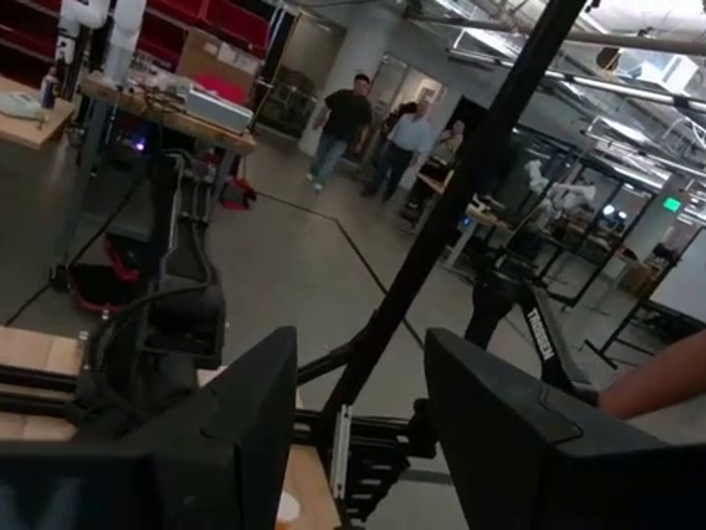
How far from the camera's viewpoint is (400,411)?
8.479ft

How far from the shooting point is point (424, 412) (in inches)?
39.31

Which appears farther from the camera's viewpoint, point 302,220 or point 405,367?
point 302,220

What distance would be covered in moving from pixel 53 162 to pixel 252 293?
5.848ft

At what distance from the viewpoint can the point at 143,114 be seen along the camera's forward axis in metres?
1.98

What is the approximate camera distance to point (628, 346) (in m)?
4.93

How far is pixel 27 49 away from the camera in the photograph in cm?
352.6

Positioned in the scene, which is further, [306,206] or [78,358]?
[306,206]

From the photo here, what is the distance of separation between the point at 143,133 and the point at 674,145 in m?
5.06

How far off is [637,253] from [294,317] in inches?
157.83

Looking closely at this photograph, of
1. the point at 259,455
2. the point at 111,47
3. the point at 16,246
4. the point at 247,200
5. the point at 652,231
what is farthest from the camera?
the point at 652,231

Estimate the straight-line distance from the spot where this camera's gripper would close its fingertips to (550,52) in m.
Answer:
0.64

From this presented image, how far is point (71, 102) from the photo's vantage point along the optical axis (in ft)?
6.79

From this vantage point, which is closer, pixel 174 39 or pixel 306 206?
pixel 174 39

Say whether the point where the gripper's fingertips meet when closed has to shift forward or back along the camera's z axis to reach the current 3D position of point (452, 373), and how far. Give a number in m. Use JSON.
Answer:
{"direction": "back", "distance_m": 0.018}

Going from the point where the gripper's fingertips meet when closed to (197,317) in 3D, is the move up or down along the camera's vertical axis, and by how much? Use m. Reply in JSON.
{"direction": "down", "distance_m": 0.031}

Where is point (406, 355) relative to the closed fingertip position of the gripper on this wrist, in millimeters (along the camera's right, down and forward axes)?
(346, 579, 3063)

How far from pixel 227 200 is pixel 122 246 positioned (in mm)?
2108

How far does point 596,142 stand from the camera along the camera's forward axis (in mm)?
5256

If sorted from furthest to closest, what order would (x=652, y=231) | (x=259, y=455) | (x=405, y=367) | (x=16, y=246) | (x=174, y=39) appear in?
(x=652, y=231)
(x=174, y=39)
(x=405, y=367)
(x=16, y=246)
(x=259, y=455)

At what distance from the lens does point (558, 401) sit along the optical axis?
7.3 cm

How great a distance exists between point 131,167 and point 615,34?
12.972 feet

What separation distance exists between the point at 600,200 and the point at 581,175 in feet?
1.09

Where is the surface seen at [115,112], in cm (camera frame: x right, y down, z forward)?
(-102.7, -65.8, 199.5)

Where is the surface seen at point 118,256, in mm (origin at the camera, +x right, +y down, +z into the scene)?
(-1093, -38, 2150)

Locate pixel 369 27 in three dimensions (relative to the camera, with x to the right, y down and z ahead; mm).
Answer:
(183, -2678, 5386)

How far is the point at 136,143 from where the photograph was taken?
3181 millimetres
